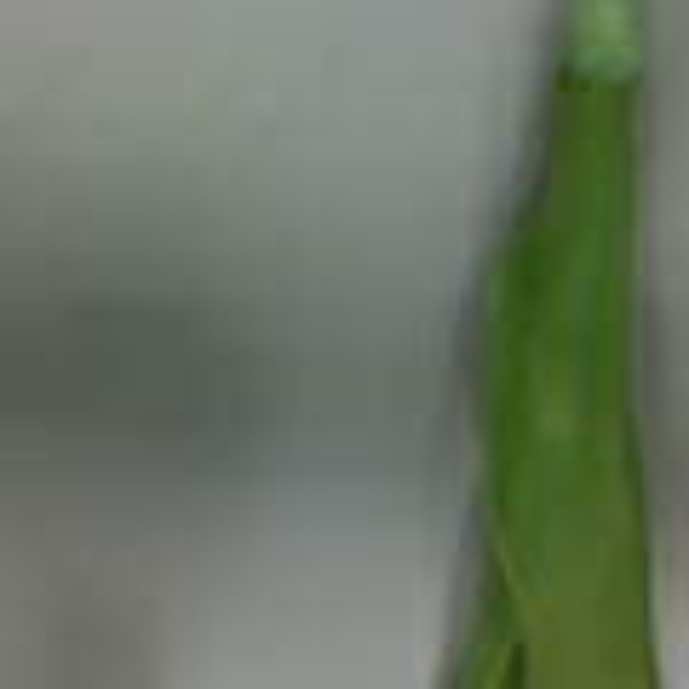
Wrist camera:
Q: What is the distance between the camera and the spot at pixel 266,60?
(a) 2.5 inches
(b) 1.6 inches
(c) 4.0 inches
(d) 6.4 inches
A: (c)
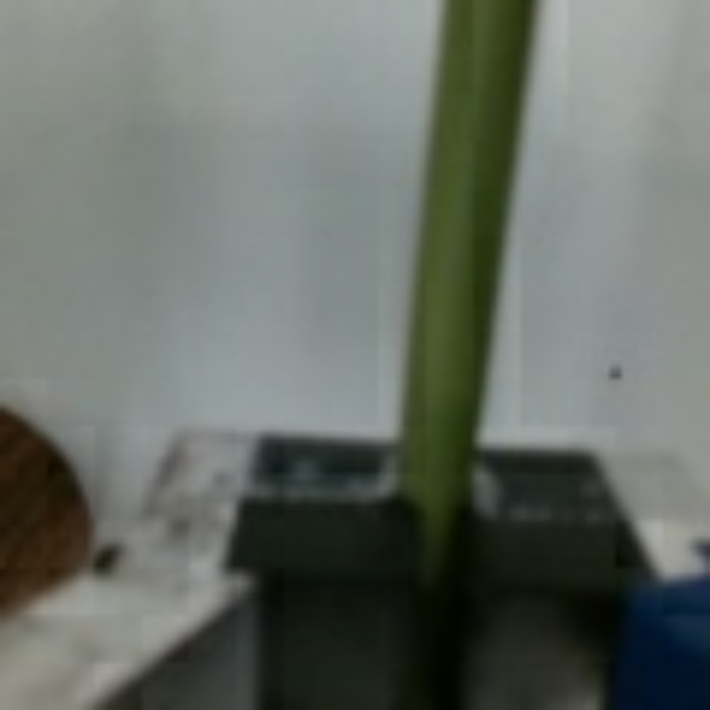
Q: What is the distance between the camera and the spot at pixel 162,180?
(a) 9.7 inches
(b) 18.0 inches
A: (a)
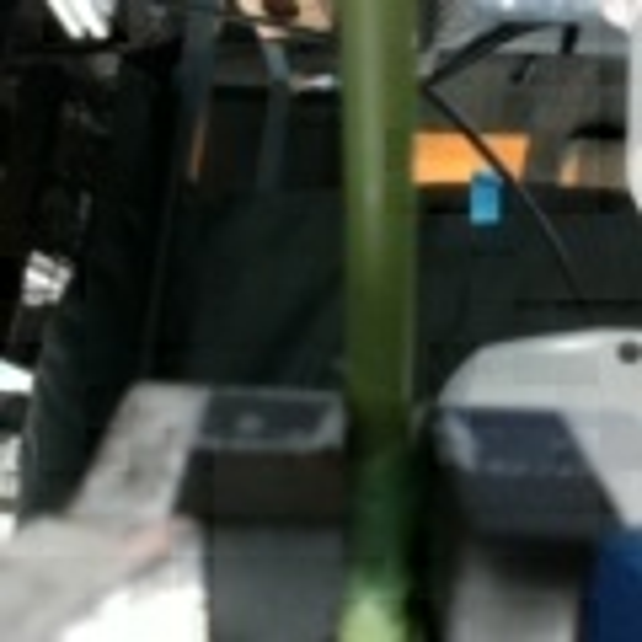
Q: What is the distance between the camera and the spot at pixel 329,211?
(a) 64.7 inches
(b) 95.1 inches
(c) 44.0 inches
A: (c)
